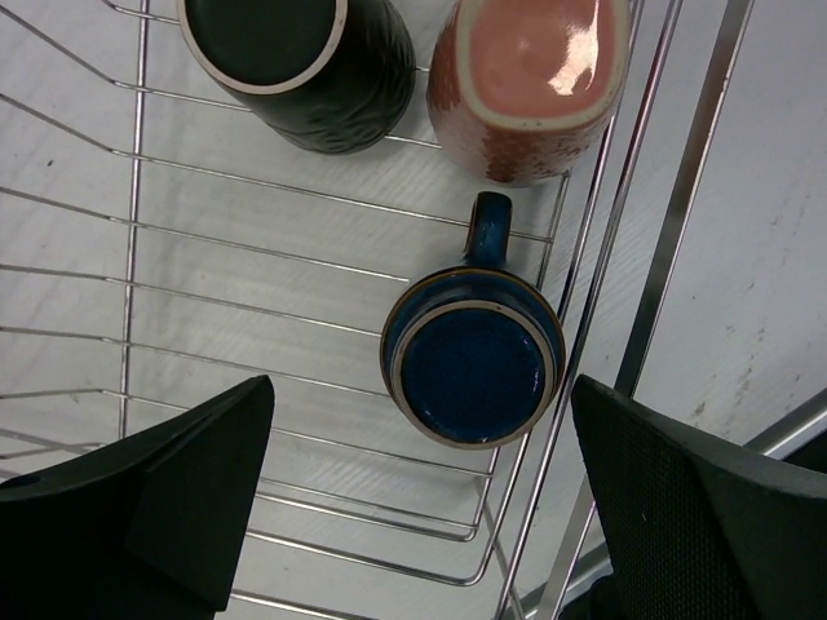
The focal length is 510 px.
**Question:** On a mirror-reversed display of this view, which side of the black mug near (323,70) would the pinkish speckled mug near (526,80) show up on, right or left?
**Answer:** Left

**Question:** Going from the top of the image toward the bottom, which do you get to later: the pinkish speckled mug near (526,80) or the blue mug near (472,349)?
**Answer:** The blue mug

**Question:** After a left-right flip of the picture, where would the black mug near (323,70) sit relative to the pinkish speckled mug near (526,80): right or left?
**Answer:** Right

